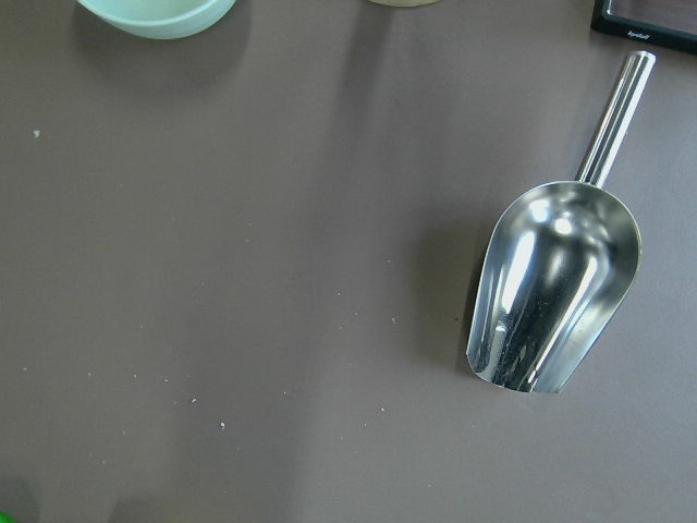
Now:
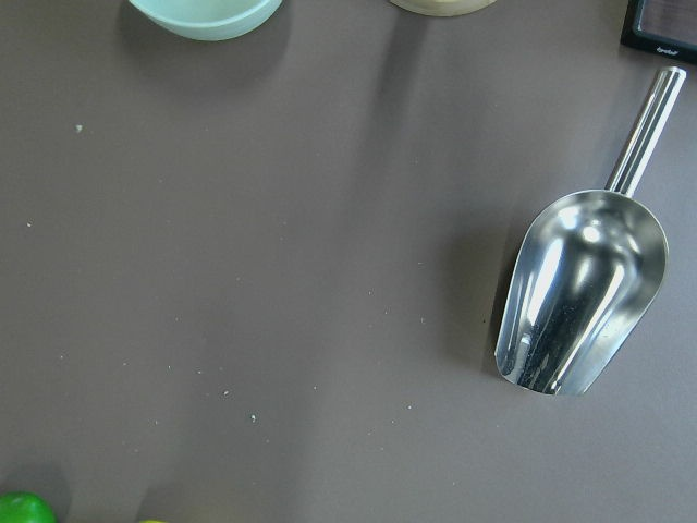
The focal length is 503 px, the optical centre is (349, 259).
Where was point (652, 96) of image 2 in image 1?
[621, 82]
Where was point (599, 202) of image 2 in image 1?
[570, 193]
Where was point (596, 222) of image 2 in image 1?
[568, 214]
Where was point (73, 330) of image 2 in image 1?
[36, 341]
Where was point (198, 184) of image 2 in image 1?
[160, 187]
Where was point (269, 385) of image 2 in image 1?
[238, 391]
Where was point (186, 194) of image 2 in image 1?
[148, 198]
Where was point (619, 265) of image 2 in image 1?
[592, 257]
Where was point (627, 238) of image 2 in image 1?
[600, 229]
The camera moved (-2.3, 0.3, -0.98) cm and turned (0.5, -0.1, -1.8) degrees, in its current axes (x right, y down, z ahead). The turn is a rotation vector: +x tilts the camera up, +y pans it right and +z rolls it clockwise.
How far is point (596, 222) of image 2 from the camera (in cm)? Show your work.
In image 1: (568, 214)
Lens distortion: small
With the camera's turn undone = (568, 214) rotated by (-0.5, 0.1, 1.8) degrees = (570, 225)
Disparity in x = 570 - 596 = -26 px
Pixels from centre = 570 - 349 = 221 px
Depth = (focal length · move right - pixels from centre · move ahead) / disparity = (503 · (-2.3) - 221 · (-0.98)) / (-26) = (-1156.9 - (-216.58)) / (-26) = -940.32 / (-26) = 36.2 cm
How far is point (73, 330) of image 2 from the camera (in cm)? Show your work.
In image 1: (36, 341)
Lens distortion: small
With the camera's turn undone = (36, 341) rotated by (-0.5, 0.1, 1.8) degrees = (34, 336)
Disparity in x = 34 - 73 = -39 px
Pixels from centre = 34 - 349 = -315 px
Depth = (focal length · move right - pixels from centre · move ahead) / disparity = (503 · (-2.3) - (-315) · (-0.98)) / (-39) = (-1156.9 - 308.7) / (-39) = -1465.6 / (-39) = 37.6 cm
